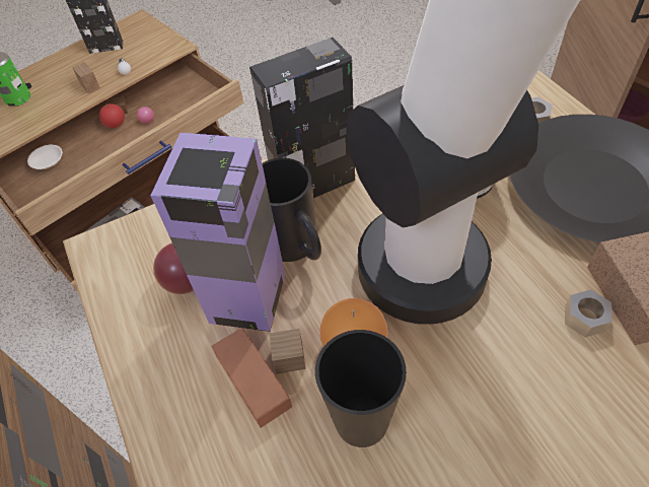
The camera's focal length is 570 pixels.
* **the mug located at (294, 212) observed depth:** 22.8 inches
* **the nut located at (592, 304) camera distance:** 22.7 inches
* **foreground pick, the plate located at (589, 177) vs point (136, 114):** The plate located at (589, 177)
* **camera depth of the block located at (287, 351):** 21.4 inches
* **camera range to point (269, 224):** 21.3 inches
